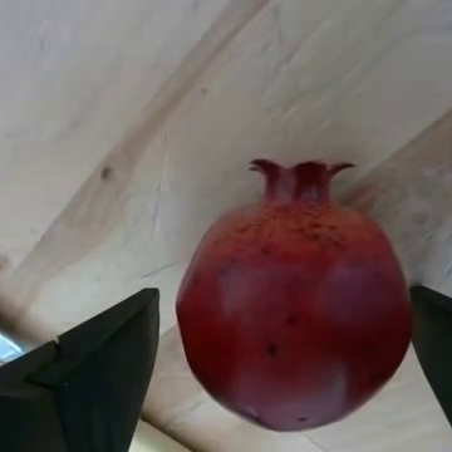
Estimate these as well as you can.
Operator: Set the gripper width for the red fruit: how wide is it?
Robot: The breadth of the red fruit is about 1.8 inches.
